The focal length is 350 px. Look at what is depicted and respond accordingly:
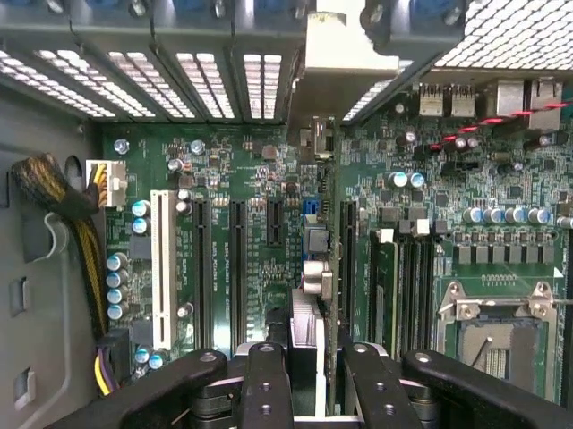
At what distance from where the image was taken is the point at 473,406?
8.8 cm

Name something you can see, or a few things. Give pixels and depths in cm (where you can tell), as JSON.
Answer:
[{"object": "gpu", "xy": [315, 268]}, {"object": "motherboard", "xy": [260, 268], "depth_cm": 20.3}]

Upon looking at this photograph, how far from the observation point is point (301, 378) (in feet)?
0.38

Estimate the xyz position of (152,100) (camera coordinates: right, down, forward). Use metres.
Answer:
(-0.058, -0.051, 0.152)

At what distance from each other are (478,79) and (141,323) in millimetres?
223

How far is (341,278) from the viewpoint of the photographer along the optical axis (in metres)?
0.20

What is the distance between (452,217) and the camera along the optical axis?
0.685 ft

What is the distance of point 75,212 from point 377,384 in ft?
0.41

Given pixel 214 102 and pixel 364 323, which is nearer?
pixel 214 102

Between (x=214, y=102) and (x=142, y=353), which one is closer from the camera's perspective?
(x=214, y=102)

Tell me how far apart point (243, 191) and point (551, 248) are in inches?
7.24

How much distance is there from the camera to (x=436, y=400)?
9.8 cm

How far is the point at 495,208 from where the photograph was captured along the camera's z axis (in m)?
0.21

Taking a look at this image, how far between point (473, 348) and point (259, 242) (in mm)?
145

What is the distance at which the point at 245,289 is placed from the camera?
7.99 inches

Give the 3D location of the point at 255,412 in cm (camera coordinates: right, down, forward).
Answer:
(-0.7, 4.2, 7.6)

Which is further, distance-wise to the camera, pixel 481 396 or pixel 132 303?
pixel 132 303

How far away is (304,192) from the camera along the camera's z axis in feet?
0.67
